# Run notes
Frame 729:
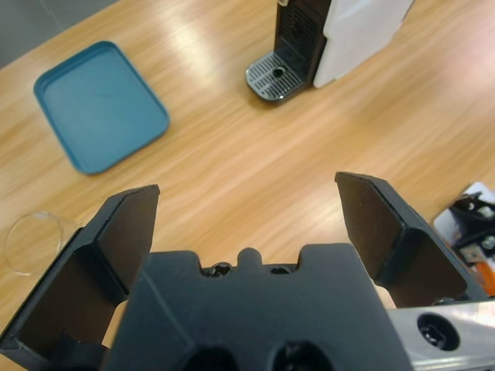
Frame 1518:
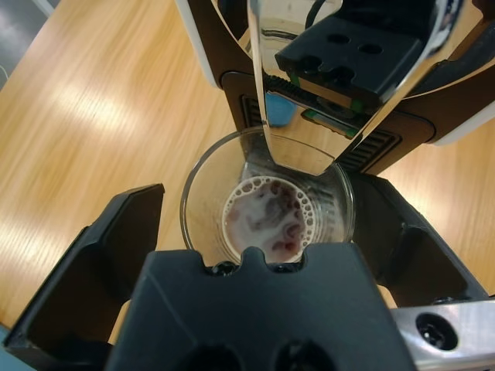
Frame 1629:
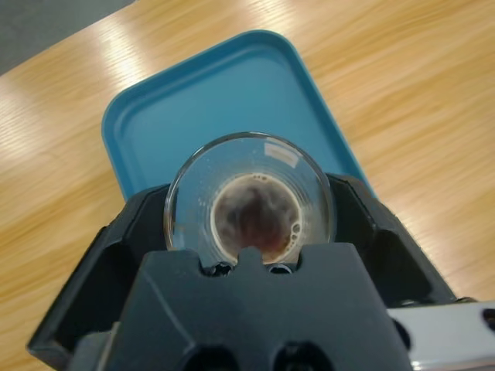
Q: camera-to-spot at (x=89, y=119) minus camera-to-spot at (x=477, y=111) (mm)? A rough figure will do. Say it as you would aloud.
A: thirty-two millimetres
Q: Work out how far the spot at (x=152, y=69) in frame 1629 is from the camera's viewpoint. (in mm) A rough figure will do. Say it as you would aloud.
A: two hundred six millimetres
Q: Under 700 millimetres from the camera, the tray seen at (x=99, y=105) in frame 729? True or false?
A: true
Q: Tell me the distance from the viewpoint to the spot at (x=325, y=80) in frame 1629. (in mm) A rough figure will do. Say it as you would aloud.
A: one hundred eighty-nine millimetres
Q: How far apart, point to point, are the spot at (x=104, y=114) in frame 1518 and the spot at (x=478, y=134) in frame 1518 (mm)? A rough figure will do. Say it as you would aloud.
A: three hundred sixty-one millimetres
